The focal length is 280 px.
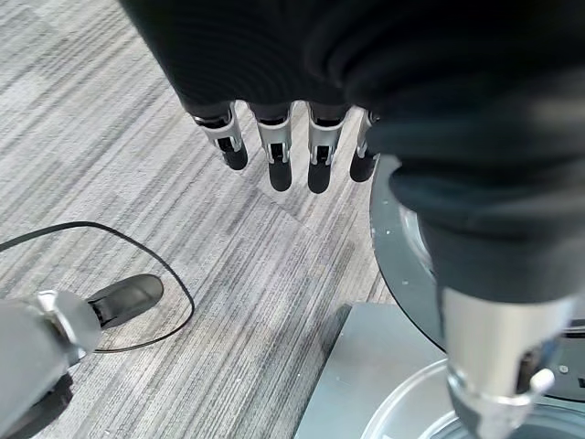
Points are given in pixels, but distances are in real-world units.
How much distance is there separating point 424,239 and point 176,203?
524 mm

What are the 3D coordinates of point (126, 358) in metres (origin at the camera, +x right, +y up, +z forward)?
(-0.285, -0.204, 0.475)

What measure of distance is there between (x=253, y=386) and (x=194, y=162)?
45.0 centimetres

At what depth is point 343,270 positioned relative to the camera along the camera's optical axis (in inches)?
27.18

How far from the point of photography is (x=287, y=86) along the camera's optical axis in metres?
0.080

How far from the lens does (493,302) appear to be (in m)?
0.073

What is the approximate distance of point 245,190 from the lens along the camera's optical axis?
23.29 inches

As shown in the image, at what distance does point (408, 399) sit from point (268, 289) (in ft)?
1.012

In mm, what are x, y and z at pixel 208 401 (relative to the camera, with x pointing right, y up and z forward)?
(-162, -299, 517)

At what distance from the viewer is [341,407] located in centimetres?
49.8

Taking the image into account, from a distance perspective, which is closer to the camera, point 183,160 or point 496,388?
point 496,388

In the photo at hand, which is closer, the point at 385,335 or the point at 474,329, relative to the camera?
the point at 474,329

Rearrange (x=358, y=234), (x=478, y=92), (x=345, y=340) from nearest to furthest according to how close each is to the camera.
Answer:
(x=478, y=92), (x=345, y=340), (x=358, y=234)

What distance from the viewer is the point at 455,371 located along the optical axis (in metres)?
0.093

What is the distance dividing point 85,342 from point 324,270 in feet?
1.595

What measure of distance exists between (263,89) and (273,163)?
92mm

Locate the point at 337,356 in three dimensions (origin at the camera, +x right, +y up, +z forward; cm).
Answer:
(8.0, -24.6, 58.1)

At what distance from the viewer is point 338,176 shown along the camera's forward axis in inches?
28.20

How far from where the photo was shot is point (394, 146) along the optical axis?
6.7 centimetres

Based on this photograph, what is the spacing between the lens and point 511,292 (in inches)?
2.74

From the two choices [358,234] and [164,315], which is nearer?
[164,315]

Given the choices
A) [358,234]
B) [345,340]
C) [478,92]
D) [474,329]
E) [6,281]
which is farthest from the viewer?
[358,234]

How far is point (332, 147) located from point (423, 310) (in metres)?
0.360
